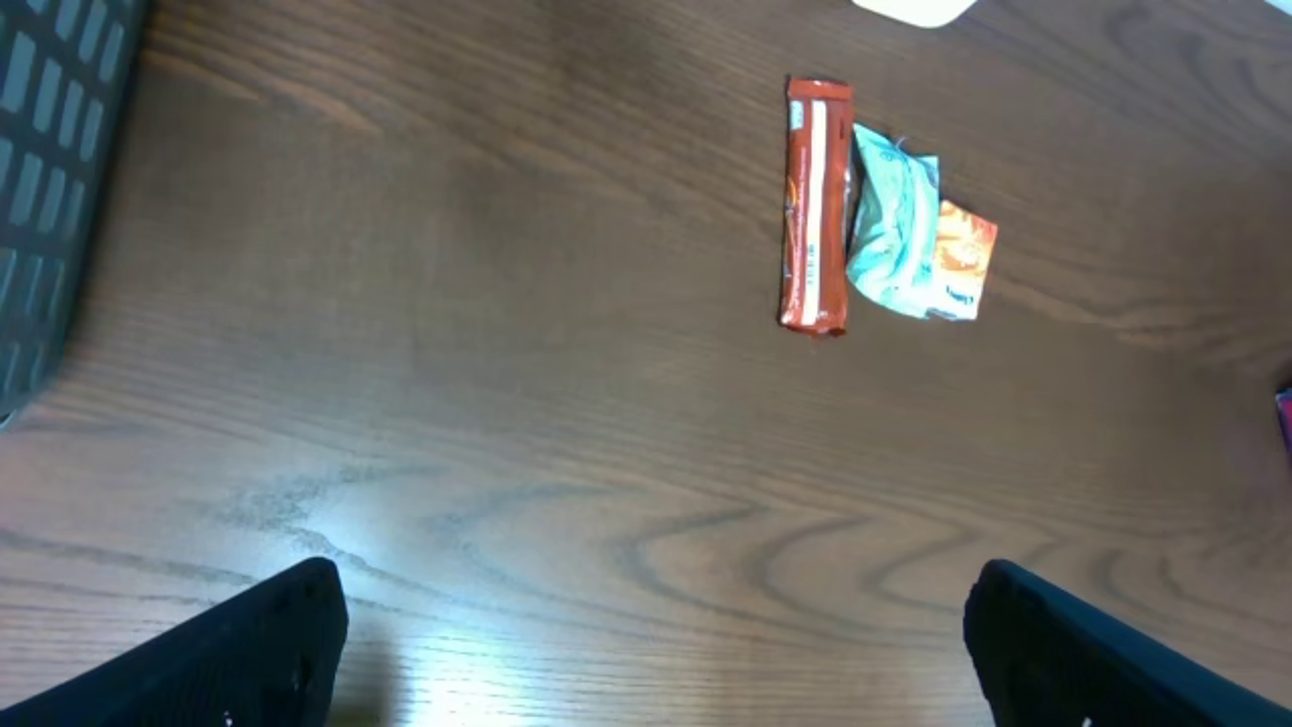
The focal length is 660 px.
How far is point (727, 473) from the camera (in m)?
0.442
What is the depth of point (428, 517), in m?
0.382
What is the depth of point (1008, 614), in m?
0.085
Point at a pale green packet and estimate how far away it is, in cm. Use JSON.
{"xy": [895, 235], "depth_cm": 44.7}
